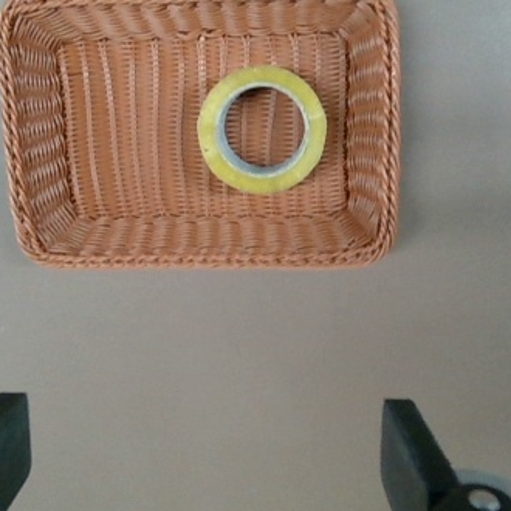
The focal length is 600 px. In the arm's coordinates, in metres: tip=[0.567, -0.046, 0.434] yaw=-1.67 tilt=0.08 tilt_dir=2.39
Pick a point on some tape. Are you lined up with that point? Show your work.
Tape: pixel (251, 178)
Going straight down, the gripper lands at: (255, 202)
Offset right in the image: about -0.002 m
Offset up in the image: about 0.029 m
Image right, in the arm's axes = (cos(yaw), sin(yaw)) = (cos(-1.67), sin(-1.67)) = (-0.099, -0.995)
Image up, in the arm's axes = (-sin(yaw), cos(yaw)) = (0.995, -0.099)
Move = offset right * image right + offset up * image up = -0.002 * (-0.099, -0.995) + 0.029 * (0.995, -0.099) = (0.029, -0.001) m
Target = tip + move = (0.567, -0.046) + (0.029, -0.001) = (0.596, -0.047) m
Distance to move = sqrt(0.029^2 + (-0.001)^2) = 0.029 m
Lined up (within 0.02 m)? 0.029 >= 0.02, so no
